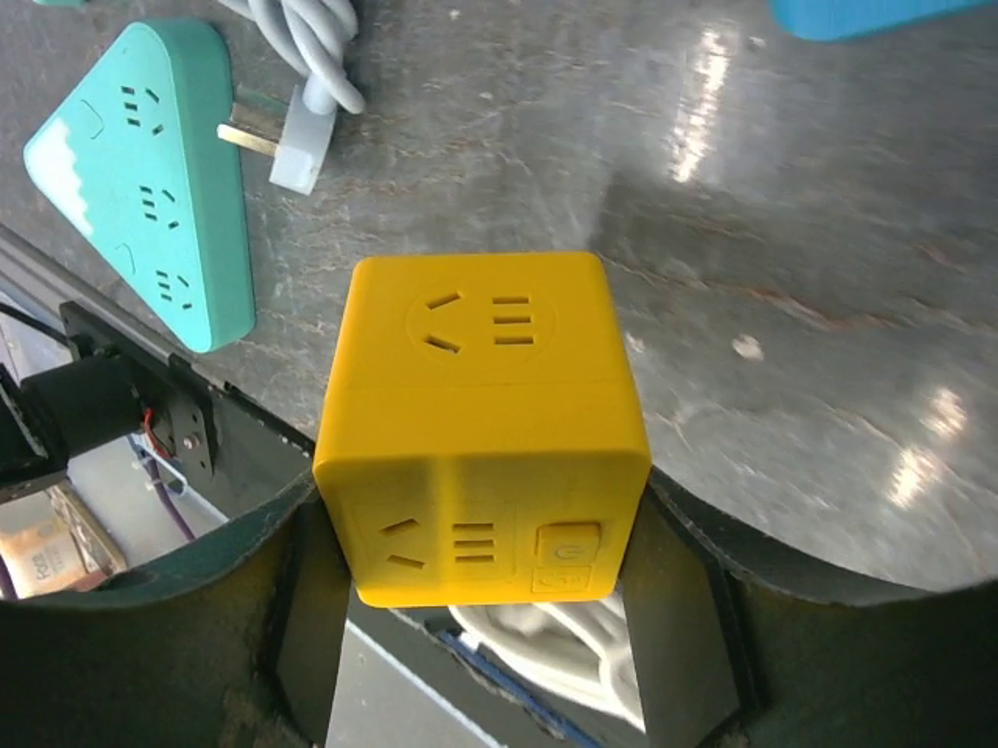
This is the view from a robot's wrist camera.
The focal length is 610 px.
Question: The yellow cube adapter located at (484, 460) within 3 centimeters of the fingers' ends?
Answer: Nope.

